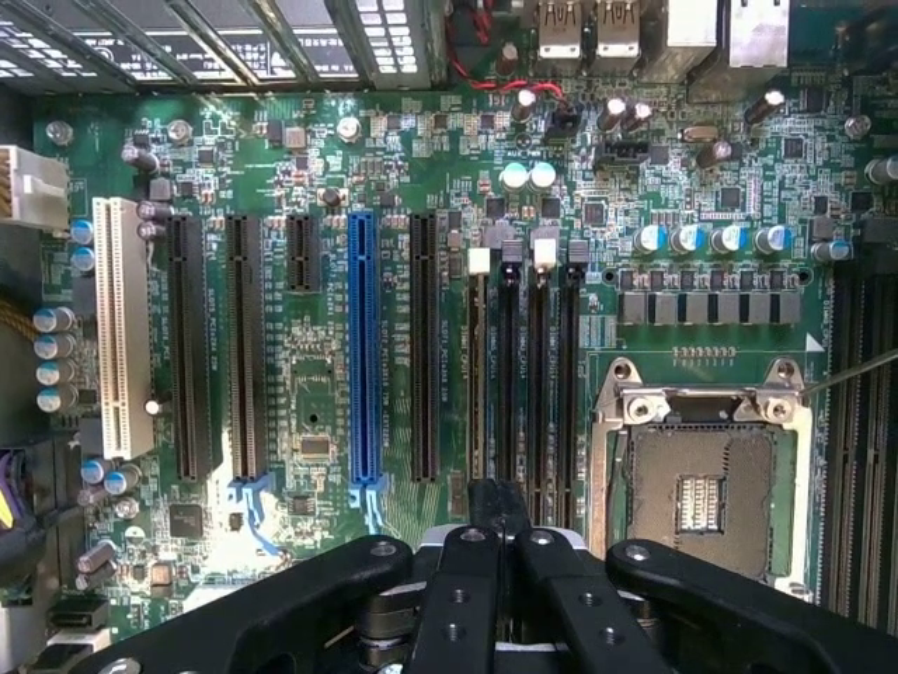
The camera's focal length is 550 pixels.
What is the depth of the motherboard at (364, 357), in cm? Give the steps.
Real span: about 26.1 cm
Edge pixels: (77, 368), (830, 340)
Apparent span = sqrt((830 - 77)^2 + (368 - 340)^2) = 754 px
Distance from the camera = focal length * real span / apparent span = 550 * 26.1 / 754 = 19.0 cm
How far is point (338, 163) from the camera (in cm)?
18.6
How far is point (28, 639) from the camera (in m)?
0.191
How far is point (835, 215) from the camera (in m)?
0.185
